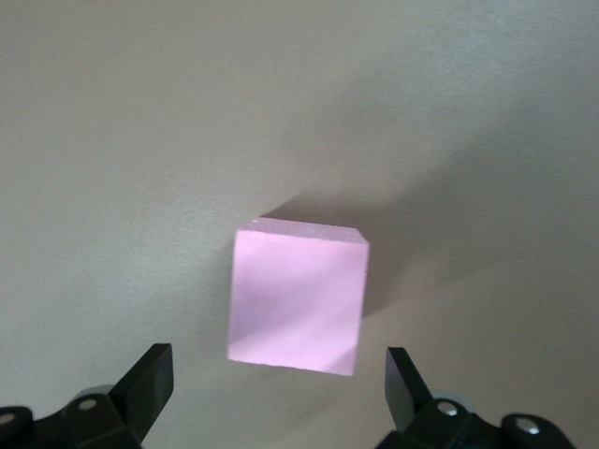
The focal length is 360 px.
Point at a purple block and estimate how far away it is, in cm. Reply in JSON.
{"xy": [298, 271], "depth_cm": 16.5}
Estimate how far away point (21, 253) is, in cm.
23.2
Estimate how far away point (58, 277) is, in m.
0.23
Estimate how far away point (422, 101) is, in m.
0.21
